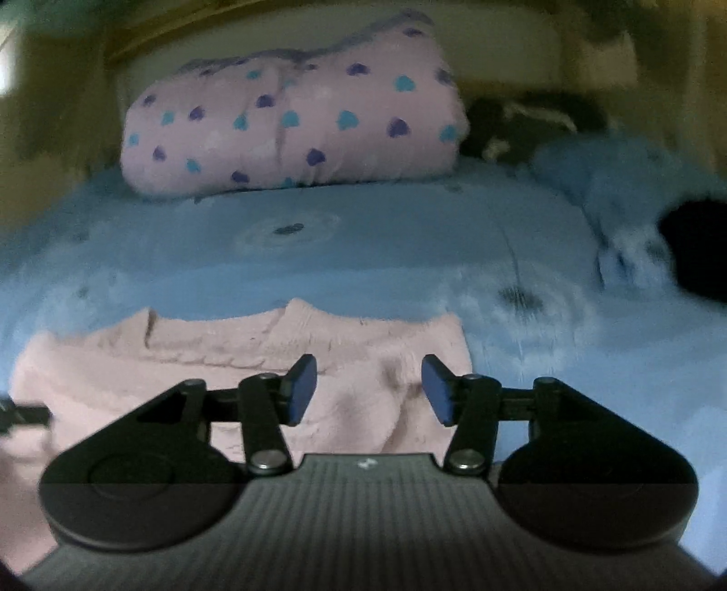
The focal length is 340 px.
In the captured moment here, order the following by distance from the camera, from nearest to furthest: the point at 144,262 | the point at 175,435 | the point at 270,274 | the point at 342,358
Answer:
the point at 175,435 < the point at 342,358 < the point at 270,274 < the point at 144,262

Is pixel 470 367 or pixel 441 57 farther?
pixel 441 57

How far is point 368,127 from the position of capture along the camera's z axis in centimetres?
64.1

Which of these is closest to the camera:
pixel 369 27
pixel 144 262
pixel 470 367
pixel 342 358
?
pixel 470 367

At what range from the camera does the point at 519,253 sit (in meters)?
0.417

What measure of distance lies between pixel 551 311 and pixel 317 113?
583 millimetres

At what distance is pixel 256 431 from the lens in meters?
0.067

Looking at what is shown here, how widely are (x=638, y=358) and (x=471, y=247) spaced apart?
265 mm

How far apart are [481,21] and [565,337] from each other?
1.235 meters

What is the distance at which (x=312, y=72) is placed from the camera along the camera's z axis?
0.649 metres

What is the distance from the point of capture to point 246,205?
679mm

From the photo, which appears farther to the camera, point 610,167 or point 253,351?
point 610,167

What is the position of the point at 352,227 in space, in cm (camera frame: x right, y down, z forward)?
(-2.8, -9.1, 54.4)

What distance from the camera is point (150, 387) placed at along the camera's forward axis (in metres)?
0.240

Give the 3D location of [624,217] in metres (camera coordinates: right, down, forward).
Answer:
(0.395, -0.102, 0.409)

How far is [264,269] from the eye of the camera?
1.359 feet

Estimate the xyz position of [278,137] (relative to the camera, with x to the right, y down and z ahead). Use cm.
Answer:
(-19.6, -31.4, 66.1)

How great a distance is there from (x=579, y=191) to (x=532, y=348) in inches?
19.51

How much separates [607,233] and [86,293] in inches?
31.81

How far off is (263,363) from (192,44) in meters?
1.492

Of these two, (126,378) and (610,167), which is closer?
(126,378)

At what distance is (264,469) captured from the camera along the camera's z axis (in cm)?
5.4

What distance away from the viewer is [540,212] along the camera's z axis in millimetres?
549
